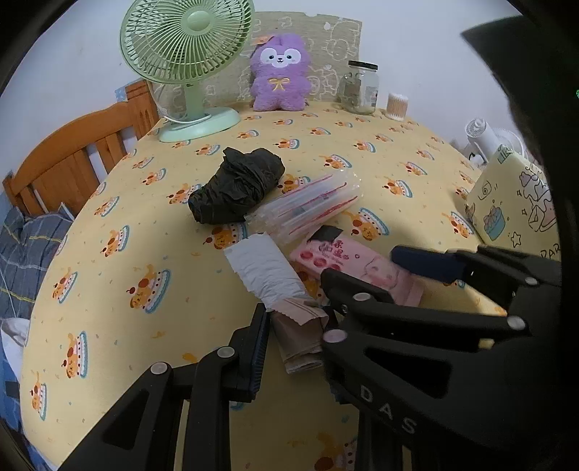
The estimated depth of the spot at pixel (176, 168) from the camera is 24.9 cm.
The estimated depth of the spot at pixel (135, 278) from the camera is 14.0 cm.
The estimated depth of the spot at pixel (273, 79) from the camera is 37.3 cm.
